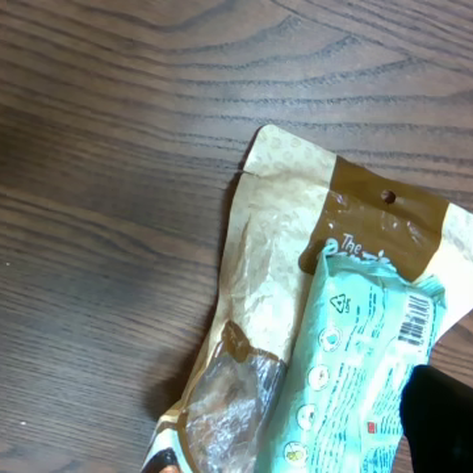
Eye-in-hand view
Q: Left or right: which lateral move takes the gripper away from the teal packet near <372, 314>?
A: left
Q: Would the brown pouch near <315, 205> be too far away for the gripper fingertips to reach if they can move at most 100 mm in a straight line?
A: yes
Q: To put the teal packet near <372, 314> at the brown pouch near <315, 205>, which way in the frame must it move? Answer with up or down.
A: up
